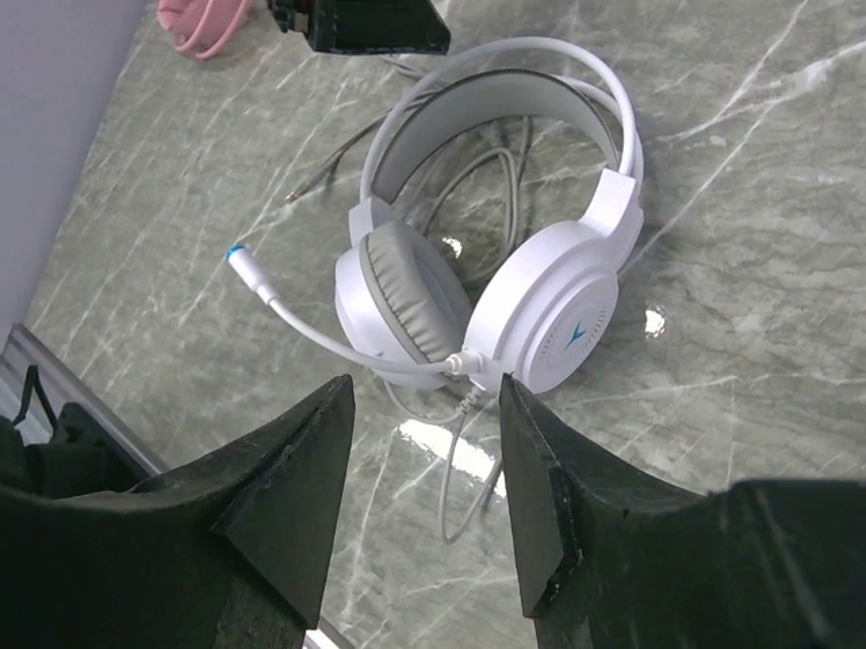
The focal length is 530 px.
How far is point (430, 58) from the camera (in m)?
0.417
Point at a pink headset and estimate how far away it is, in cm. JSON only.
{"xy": [203, 26], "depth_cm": 50.4}
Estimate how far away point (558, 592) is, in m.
0.071
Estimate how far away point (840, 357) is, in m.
0.256
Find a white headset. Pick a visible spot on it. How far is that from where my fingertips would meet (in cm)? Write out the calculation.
Where the fingertips would meet: pixel (423, 387), depth ≈ 14.9 cm
White headset: pixel (413, 327), depth ≈ 27.3 cm
Forward = object depth - fingertip depth = 27.3 - 14.9 = 12.4 cm
Right of the fingertips ≈ -1.0 cm
Down from the fingertips ≈ -1.5 cm
Total distance = sqrt(forward^2 + right^2 + down^2) = sqrt(12.4^2 + (-1.0)^2 + (-1.5)^2) = 12.5 cm
